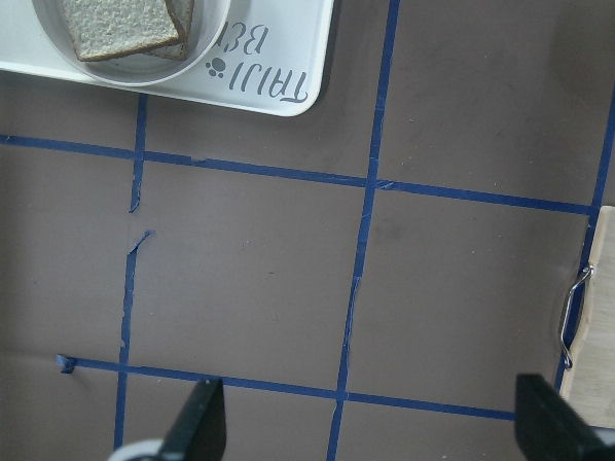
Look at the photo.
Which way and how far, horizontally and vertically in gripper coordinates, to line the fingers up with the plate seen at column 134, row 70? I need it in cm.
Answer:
21.4 centimetres to the left / 16.7 centimetres up.
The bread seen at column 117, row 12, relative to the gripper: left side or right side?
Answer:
Left.
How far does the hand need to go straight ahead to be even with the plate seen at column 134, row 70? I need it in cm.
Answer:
34.7 centimetres.
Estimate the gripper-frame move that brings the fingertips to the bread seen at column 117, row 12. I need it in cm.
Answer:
21.3 centimetres to the left / 21.3 centimetres up / 31.2 centimetres forward.
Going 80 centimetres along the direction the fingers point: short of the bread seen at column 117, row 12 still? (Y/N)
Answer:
N.
